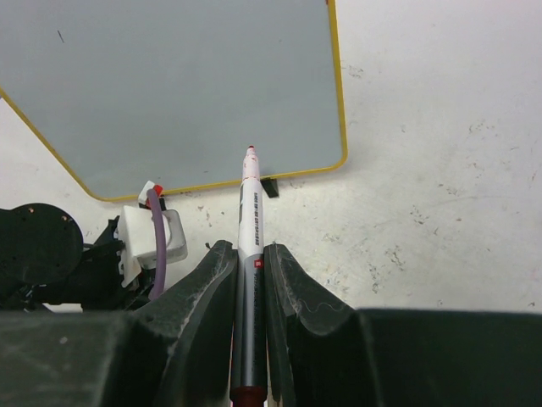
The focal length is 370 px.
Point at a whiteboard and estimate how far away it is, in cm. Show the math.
Pixel: (148, 85)
Opposite edges: (7, 100), (341, 100)
Size in pixels = 341 − 7 = 334 px
Real size ≈ 35.4 cm
Distance from the camera = focal length × real size ÷ size in pixels = 370 × 35.4 ÷ 334 = 39.2 cm
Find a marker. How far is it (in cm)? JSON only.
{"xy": [248, 372], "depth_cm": 9.8}
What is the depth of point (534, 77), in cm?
45.9
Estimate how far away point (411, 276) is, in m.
0.399
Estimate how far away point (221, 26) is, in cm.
32.2
